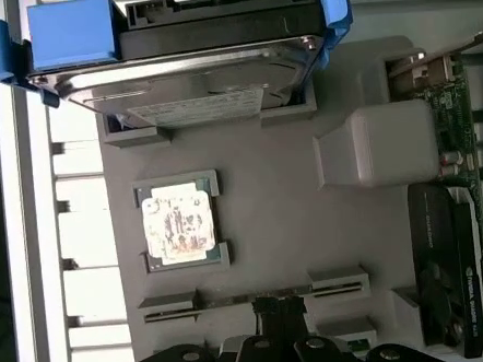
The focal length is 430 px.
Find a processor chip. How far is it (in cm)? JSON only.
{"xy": [178, 221], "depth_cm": 27.1}
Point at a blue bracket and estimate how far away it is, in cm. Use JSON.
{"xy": [3, 57], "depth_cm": 12.9}
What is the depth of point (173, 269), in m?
0.274
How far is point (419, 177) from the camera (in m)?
0.149
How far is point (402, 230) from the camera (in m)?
0.284
